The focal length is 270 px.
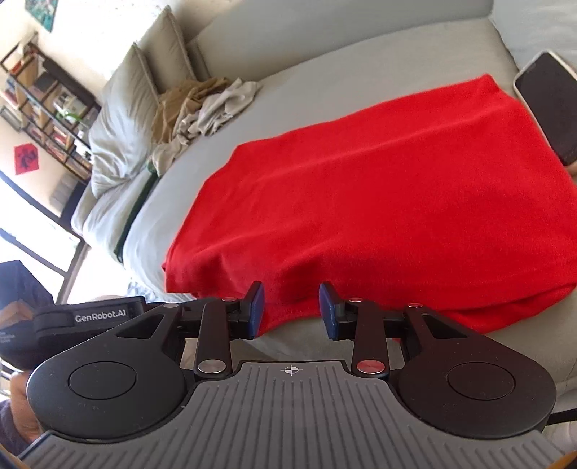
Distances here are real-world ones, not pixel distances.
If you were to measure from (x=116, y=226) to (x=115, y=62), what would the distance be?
105.3 centimetres

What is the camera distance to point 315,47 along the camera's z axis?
1.840ft

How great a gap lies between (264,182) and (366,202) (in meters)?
0.137

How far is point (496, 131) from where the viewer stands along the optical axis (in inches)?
6.27

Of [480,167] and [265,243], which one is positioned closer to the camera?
[480,167]

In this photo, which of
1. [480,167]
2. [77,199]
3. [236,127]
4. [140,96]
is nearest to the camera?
[480,167]

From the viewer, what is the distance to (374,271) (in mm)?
176

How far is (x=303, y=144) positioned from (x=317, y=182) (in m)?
0.102

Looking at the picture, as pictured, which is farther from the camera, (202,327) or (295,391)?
(202,327)

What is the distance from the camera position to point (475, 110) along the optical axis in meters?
0.193

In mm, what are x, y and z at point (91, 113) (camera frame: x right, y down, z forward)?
(-1503, -853, 1422)

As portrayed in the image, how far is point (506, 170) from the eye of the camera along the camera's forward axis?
0.143 m

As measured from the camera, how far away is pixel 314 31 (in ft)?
1.743

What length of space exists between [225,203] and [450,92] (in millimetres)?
293

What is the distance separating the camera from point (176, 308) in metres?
0.085

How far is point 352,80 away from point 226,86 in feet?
1.724

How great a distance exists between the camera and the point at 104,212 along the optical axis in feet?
3.175

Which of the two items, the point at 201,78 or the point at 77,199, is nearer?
the point at 201,78

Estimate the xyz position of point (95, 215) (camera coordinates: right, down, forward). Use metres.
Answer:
(-1.012, -0.072, 1.082)

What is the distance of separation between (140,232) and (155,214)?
0.168ft

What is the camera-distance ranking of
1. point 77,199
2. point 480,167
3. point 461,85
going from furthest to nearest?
1. point 77,199
2. point 461,85
3. point 480,167

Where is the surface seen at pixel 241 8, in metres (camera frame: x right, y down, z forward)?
(-0.157, -0.641, 0.572)

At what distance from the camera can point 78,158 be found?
184.0cm
